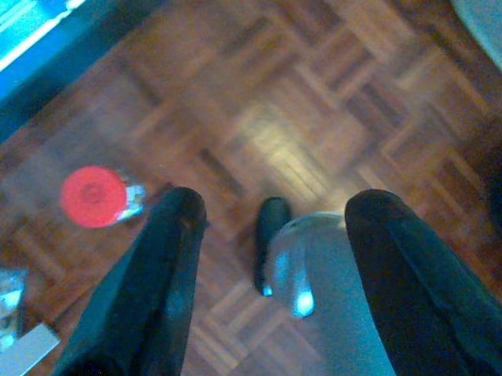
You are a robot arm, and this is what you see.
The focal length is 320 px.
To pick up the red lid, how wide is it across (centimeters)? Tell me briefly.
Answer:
Roughly 9.7 cm.
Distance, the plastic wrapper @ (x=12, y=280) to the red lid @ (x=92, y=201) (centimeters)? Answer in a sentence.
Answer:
It's about 30.3 cm.
